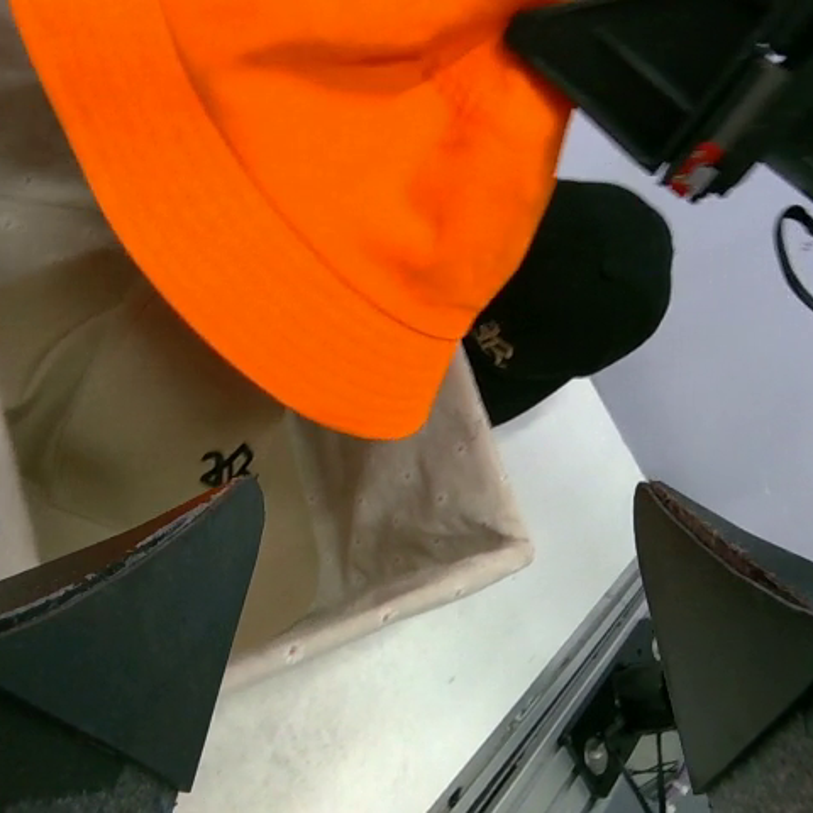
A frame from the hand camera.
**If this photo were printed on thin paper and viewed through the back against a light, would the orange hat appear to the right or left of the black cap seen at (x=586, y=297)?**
right

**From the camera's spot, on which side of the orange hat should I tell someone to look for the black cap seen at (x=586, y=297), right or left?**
right

